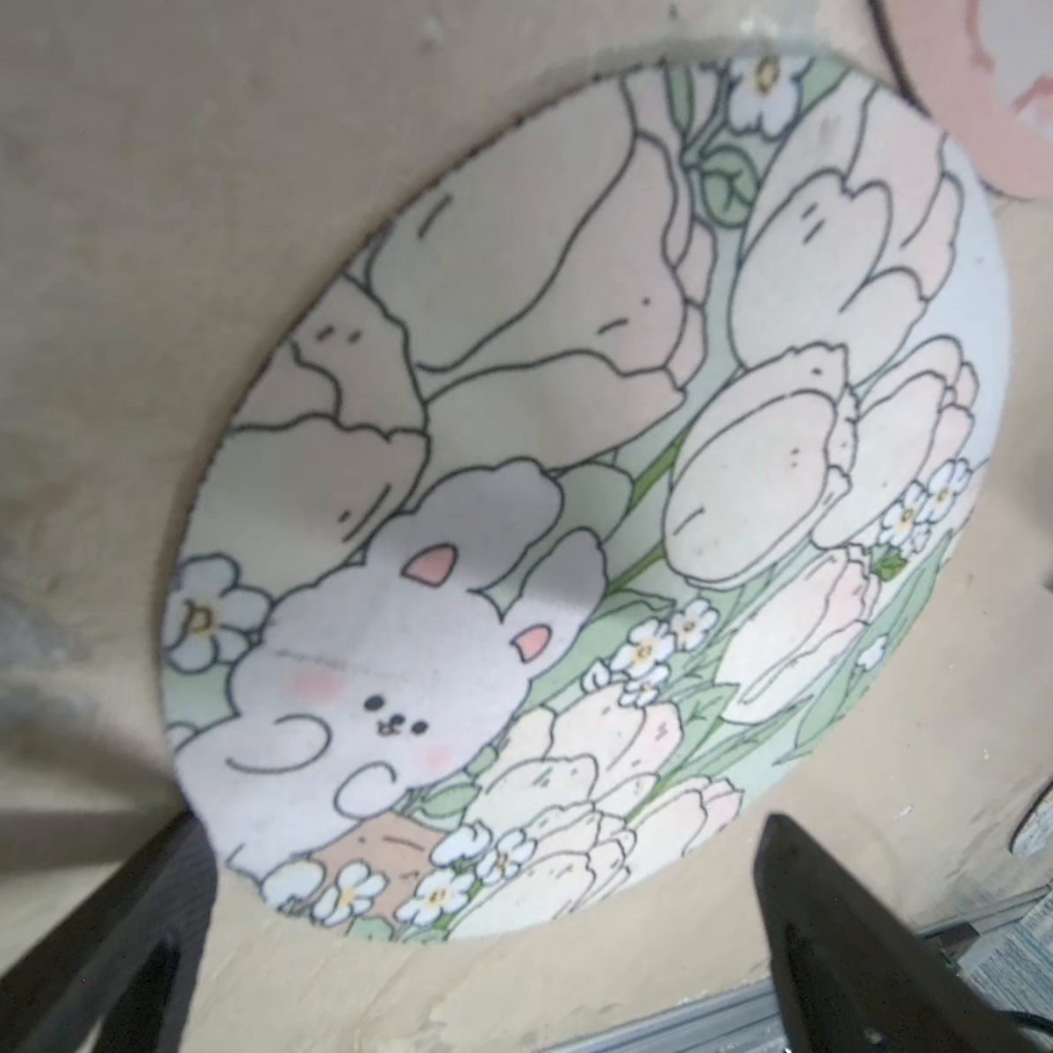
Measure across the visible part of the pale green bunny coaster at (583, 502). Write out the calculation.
Actual span ≈ 16.0 cm
Opposite edges: (243, 874), (931, 124)
Apparent span = sqrt((931 - 243)^2 + (874 - 124)^2) = 1018 px
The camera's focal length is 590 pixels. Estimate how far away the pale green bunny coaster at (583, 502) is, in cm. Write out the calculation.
Depth = focal length * actual span / apparent span = 590 * 16.0 / 1018 = 9.3 cm
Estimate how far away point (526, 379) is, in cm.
8.2
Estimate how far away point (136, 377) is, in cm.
6.3
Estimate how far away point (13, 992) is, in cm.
6.2
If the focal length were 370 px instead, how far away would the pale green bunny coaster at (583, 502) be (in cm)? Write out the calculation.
Depth = focal length * actual span / apparent span = 370 * 16.0 / 1018 = 5.8 cm
